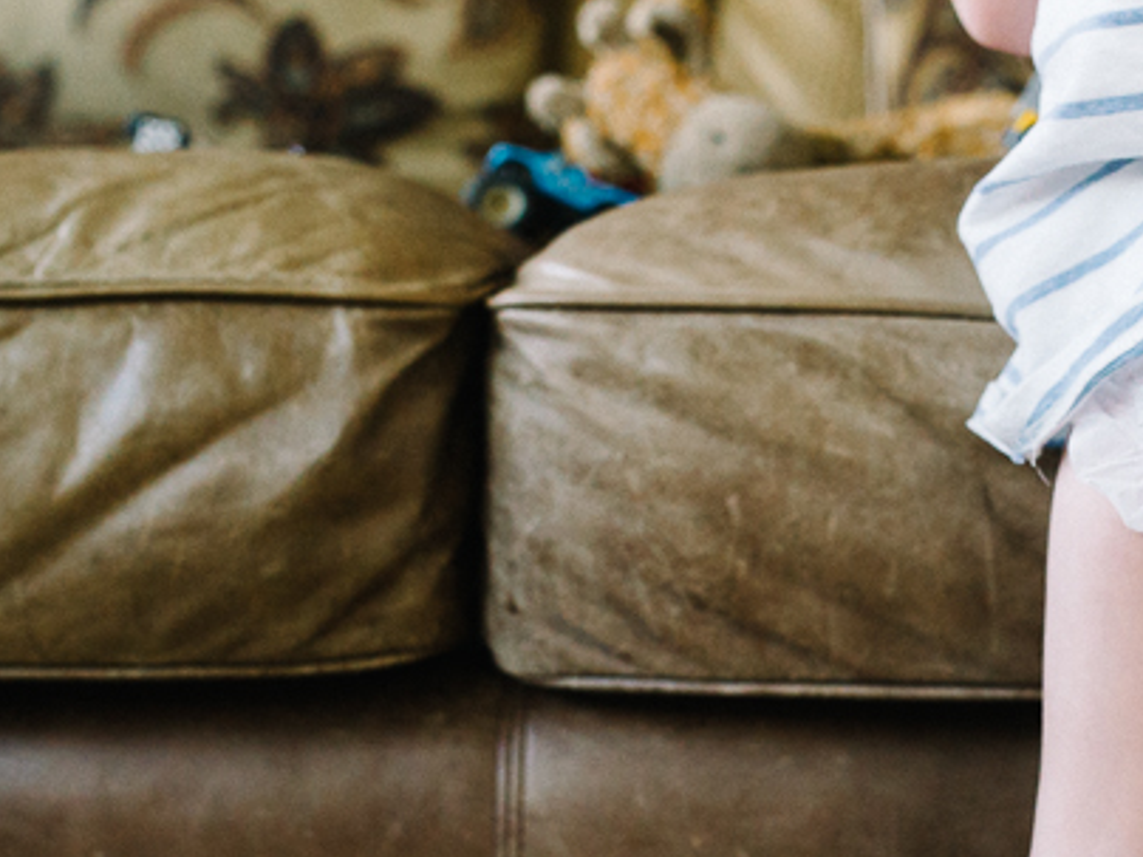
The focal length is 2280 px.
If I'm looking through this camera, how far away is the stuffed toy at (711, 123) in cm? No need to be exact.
The camera is 98 centimeters from the stuffed toy at (711, 123).
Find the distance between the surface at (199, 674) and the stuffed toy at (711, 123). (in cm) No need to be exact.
Estimated: 35 centimeters.
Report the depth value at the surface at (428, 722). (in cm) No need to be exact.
That's 81 centimeters.
